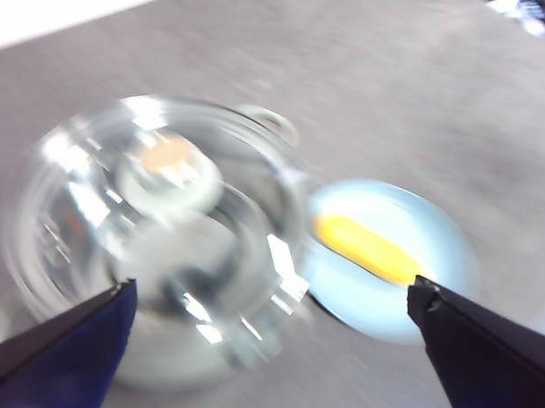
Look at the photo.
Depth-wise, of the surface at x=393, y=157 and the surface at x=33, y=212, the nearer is the surface at x=33, y=212.
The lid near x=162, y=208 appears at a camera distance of 30.2 cm.
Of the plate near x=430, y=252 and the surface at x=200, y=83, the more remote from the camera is the surface at x=200, y=83.
